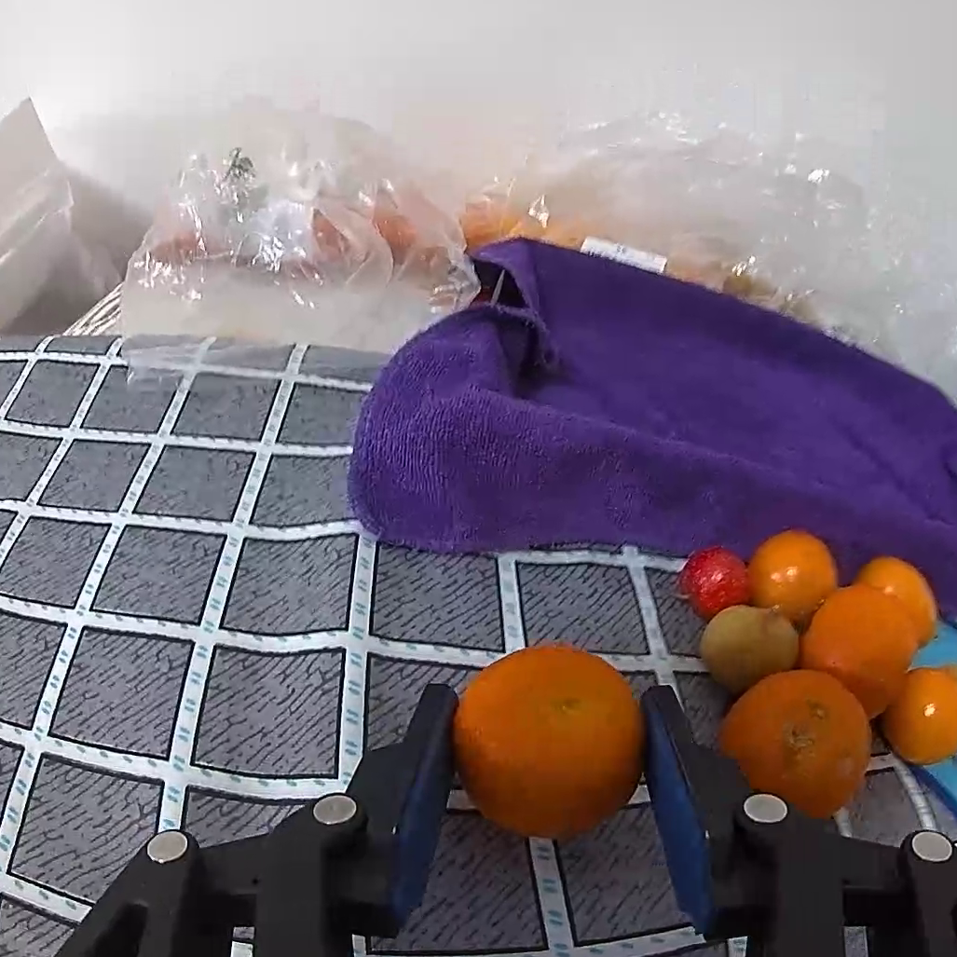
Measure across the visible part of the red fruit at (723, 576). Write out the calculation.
Physical span ~ 2.2 cm
Opposite edges: (682, 594), (746, 567)
Span in pixels = sqrt((746 - 682)**2 + (594 - 567)**2) = 69 px
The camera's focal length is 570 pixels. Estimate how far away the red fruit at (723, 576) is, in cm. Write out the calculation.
Distance = focal length * physical span / span in pixels = 570 * 2.2 / 69 = 18.2 cm
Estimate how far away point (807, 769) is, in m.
0.117
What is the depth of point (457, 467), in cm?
15.9
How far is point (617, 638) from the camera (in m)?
0.163
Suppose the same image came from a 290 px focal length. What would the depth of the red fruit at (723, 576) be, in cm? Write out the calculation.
Distance = focal length * physical span / span in pixels = 290 * 2.2 / 69 = 9.2 cm
